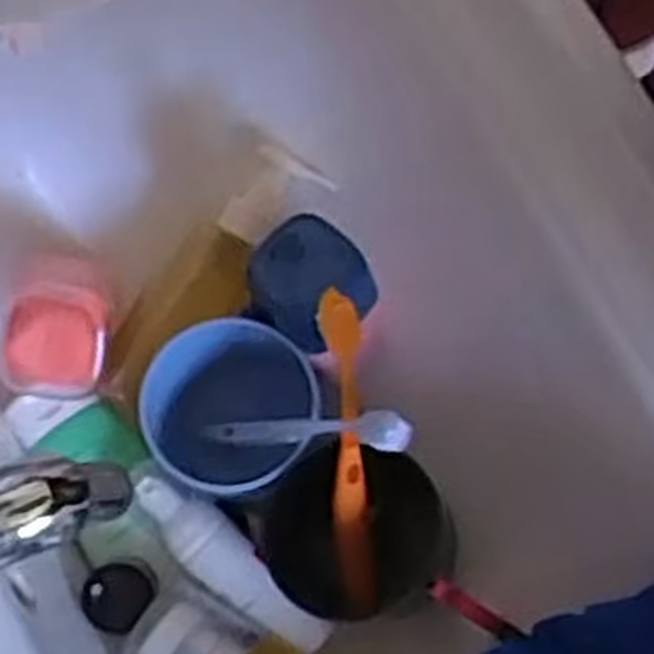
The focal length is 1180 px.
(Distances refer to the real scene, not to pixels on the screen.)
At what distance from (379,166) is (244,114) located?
7.8 centimetres

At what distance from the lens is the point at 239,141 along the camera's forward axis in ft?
2.15

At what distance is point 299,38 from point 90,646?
327mm

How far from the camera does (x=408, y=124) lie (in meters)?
0.64

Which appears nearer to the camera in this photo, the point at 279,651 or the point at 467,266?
the point at 279,651

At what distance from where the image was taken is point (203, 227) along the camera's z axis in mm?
639

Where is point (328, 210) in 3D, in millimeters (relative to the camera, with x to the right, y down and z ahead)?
(1, -64, 654)

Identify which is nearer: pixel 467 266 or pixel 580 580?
pixel 580 580

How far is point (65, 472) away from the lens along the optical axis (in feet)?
1.40

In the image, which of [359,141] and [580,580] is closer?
[580,580]

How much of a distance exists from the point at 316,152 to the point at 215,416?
15.4cm

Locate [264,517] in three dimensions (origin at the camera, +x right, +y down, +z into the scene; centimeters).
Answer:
(-3.4, 10.2, 62.7)

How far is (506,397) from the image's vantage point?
0.63 m

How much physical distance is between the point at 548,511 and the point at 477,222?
0.16 metres

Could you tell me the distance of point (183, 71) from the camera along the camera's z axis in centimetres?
63.2

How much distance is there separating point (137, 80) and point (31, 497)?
284 mm

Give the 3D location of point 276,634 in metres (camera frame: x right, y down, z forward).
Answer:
(-0.025, 0.152, 0.574)

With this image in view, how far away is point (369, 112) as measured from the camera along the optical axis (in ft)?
2.10

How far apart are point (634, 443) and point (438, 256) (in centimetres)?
14.8

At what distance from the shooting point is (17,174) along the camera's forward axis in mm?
635

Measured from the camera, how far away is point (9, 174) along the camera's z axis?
0.63m
